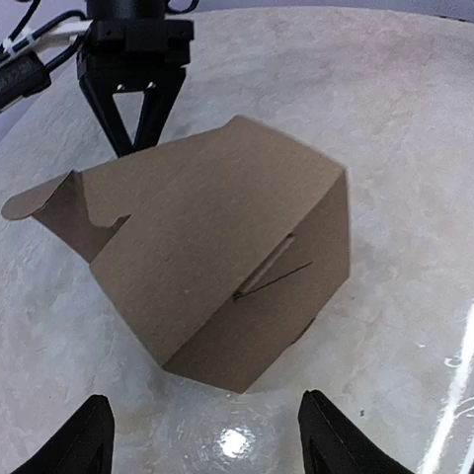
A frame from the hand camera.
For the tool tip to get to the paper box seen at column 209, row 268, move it 0.002 meters right, 0.022 meters up and 0.045 meters forward.
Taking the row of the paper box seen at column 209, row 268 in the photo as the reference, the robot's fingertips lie below it.
